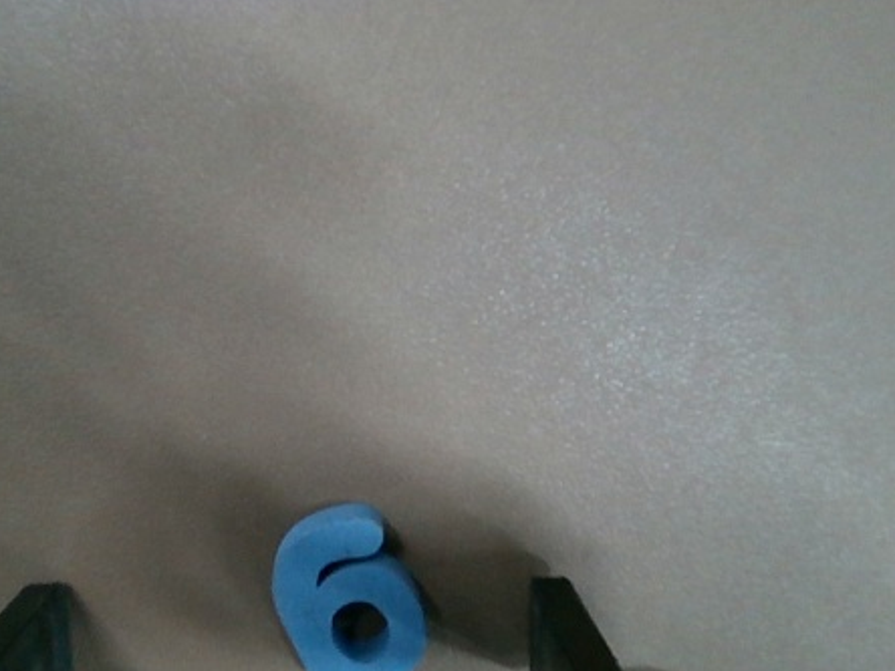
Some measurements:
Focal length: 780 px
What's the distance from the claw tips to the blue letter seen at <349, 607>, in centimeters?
The fingertips are 2.3 cm from the blue letter seen at <349, 607>.
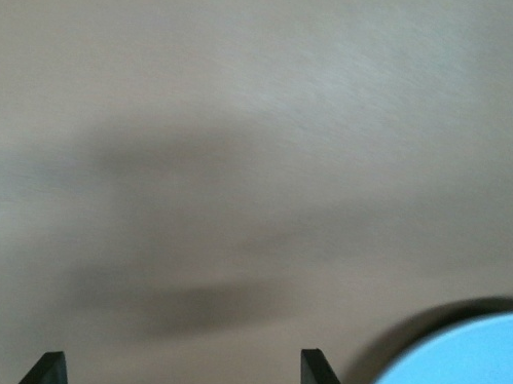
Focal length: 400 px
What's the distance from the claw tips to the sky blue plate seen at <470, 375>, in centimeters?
The fingertips are 18.7 cm from the sky blue plate seen at <470, 375>.
